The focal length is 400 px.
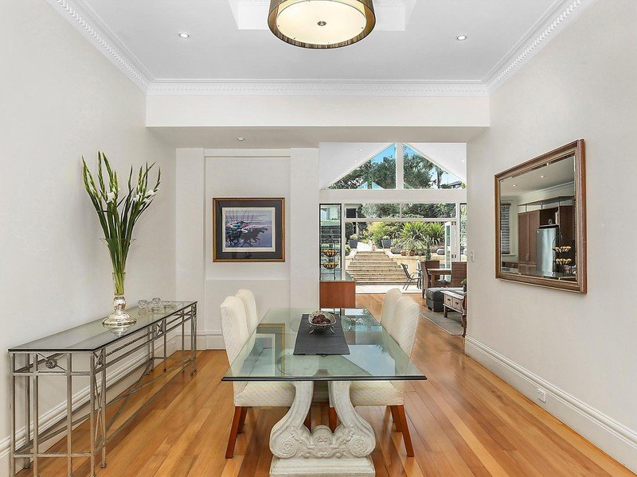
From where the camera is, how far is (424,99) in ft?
13.0

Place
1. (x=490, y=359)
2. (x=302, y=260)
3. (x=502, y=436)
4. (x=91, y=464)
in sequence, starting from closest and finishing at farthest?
(x=91, y=464), (x=502, y=436), (x=490, y=359), (x=302, y=260)

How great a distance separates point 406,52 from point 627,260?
223 centimetres

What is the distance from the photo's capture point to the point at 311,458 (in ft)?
7.23

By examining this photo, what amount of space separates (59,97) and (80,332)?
1.54m

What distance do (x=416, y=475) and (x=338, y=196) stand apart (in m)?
7.60

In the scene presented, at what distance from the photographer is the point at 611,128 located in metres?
2.36

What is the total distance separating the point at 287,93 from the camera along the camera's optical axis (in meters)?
3.95

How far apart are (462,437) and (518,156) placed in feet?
7.56

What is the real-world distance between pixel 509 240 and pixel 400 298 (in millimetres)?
1334

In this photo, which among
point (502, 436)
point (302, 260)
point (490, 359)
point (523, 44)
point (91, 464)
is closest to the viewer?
point (91, 464)

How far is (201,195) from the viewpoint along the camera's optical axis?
4.90m

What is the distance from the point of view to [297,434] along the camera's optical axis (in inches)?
86.7

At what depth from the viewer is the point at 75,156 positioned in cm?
277

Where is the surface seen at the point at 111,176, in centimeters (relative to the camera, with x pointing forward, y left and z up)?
(287, 149, 45)

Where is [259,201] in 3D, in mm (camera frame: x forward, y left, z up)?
(5023, 737, 466)

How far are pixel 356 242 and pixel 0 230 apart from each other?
353 inches

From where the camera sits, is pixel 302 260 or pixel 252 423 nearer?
pixel 252 423

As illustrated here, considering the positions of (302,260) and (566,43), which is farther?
(302,260)

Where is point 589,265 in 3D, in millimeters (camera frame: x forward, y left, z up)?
(2559, -1739, -176)

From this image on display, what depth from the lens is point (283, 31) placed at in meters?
2.21

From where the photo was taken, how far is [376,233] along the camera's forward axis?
1188cm

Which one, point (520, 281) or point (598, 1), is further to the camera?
point (520, 281)
